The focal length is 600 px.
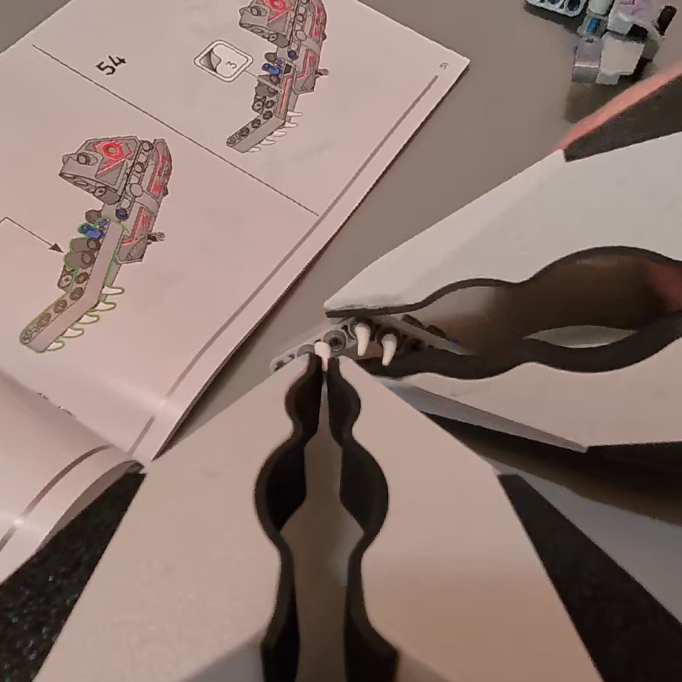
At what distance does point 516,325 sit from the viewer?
194mm

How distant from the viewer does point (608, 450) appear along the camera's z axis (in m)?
0.139

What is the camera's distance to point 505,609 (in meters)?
0.071

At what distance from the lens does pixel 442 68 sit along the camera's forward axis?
0.244 metres

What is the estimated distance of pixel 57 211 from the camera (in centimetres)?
18.2

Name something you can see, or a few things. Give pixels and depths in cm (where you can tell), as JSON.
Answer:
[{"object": "small grey-red sub-assembly", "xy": [605, 12], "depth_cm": 24.8}, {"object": "small white tooth", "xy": [320, 349]}, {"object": "open instruction booklet", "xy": [73, 177], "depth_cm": 19.0}]

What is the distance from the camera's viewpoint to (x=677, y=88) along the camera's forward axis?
0.121 m

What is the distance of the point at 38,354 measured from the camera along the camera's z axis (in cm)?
15.9

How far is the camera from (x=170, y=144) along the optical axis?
205 mm
